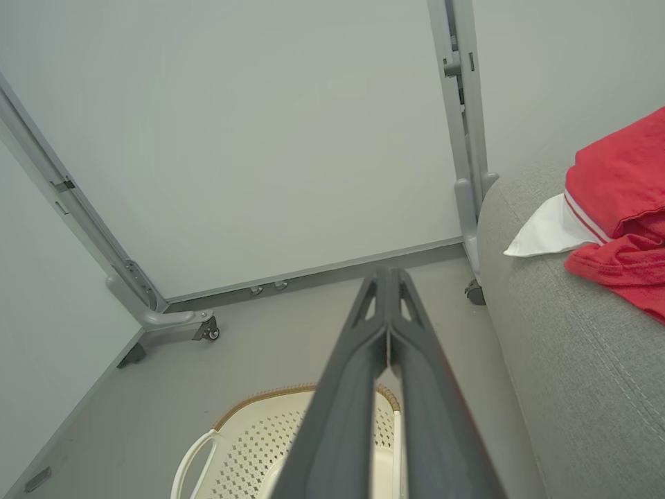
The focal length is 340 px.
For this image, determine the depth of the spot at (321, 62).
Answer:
approx. 28.1 inches
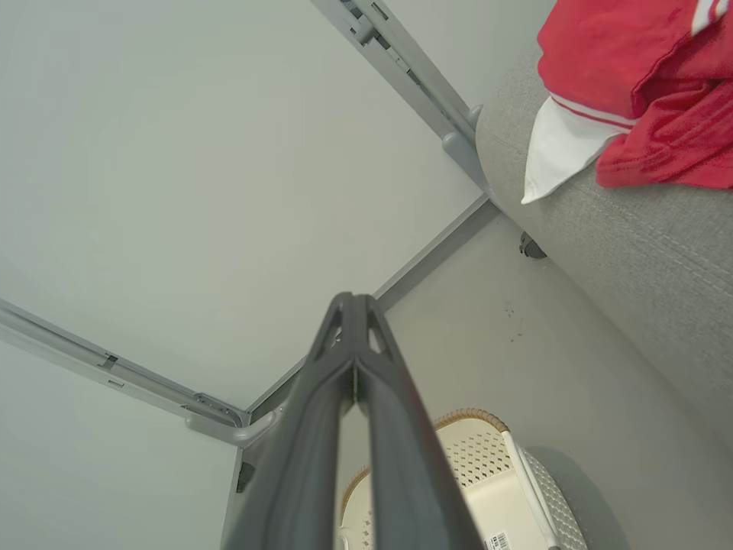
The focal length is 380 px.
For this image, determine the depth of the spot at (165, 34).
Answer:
approx. 24.0 inches
